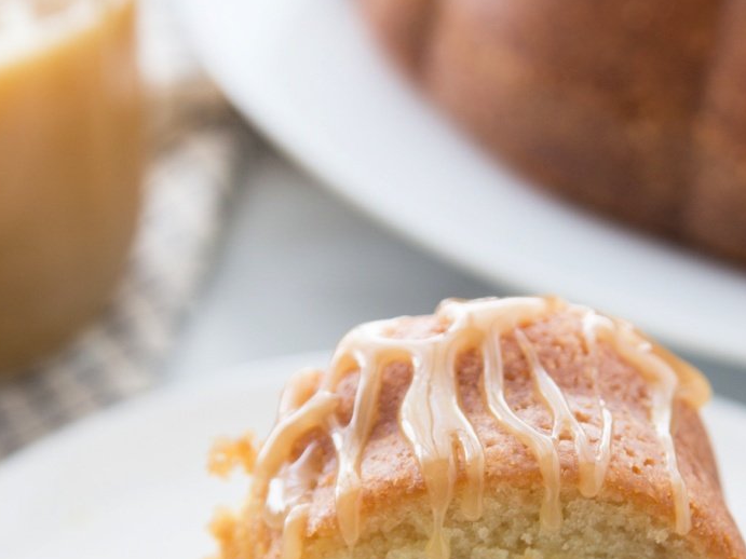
- the caramel drizzle on cake slice vs the spot at (583, 17) nearer: The caramel drizzle on cake slice.
- the spot at (442, 425) vs the spot at (42, 81) nearer: The spot at (442, 425).
- depth at the spot at (99, 106): 0.45 m.
- est. distance the spot at (42, 81) to the caramel drizzle on cake slice near (448, 419): 0.13 m.
